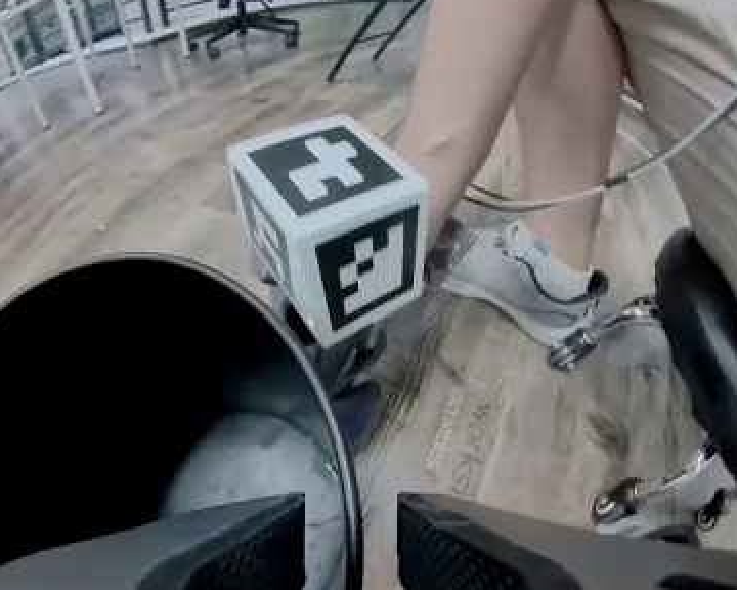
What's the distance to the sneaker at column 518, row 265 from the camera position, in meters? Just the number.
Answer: 0.369
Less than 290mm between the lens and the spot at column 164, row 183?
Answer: No.
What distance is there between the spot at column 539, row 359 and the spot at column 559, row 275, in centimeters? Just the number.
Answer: 12.4
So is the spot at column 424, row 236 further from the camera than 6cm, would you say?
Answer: Yes.
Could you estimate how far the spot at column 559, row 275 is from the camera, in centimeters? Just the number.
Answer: 34.9
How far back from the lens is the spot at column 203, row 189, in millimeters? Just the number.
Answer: 581
